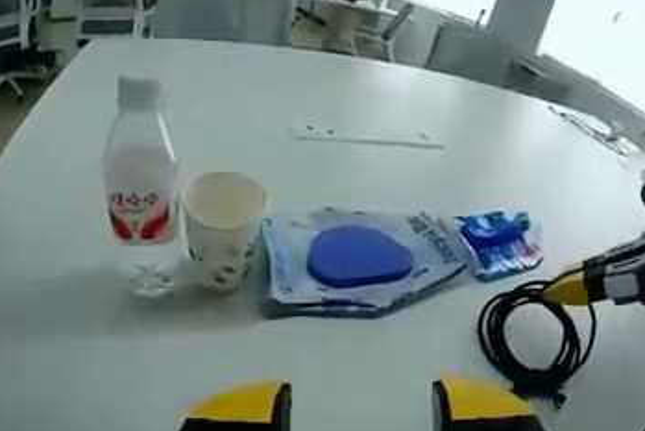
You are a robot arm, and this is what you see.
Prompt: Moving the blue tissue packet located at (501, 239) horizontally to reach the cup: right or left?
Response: Left

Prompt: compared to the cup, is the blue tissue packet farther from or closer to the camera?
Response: Farther

